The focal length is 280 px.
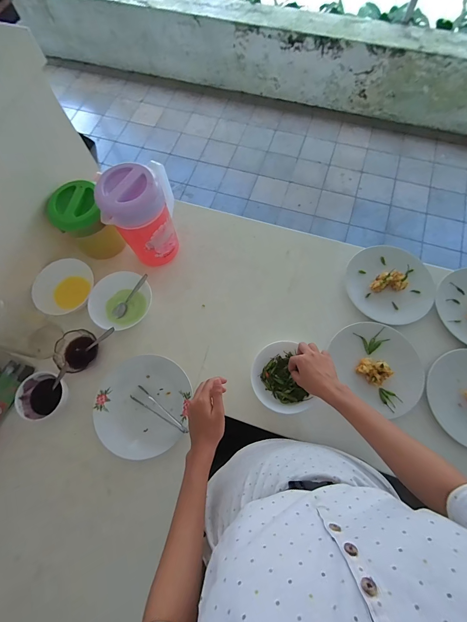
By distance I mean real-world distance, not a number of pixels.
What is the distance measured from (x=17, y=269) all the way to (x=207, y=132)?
1.689 m

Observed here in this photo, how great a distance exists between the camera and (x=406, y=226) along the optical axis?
1.607 meters

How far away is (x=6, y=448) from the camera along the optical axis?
599mm

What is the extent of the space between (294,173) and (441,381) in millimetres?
1603

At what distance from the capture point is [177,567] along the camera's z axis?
33.7 centimetres

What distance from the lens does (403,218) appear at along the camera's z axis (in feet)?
5.277

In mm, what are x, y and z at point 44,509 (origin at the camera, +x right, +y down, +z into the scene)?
(-376, 397, 567)

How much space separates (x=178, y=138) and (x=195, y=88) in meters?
0.491

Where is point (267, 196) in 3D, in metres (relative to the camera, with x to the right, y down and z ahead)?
(0.207, -0.684, 1.704)

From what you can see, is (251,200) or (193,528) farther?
(251,200)

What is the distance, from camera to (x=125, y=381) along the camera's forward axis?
2.041 feet

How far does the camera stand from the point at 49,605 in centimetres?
51.6

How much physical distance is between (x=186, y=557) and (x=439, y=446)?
0.537m

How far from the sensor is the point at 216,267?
73.3 centimetres

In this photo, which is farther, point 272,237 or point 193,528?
point 272,237

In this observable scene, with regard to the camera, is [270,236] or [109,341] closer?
[109,341]

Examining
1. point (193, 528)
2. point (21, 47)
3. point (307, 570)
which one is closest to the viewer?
point (307, 570)

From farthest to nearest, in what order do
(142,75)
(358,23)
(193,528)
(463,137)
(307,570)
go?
(142,75) > (463,137) > (358,23) > (193,528) > (307,570)

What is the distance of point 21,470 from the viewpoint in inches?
23.11

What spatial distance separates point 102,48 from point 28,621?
2949 millimetres

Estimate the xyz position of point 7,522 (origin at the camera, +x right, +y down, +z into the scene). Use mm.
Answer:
(-447, 418, 563)

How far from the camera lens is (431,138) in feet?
5.965

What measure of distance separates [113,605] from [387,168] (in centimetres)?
222.3
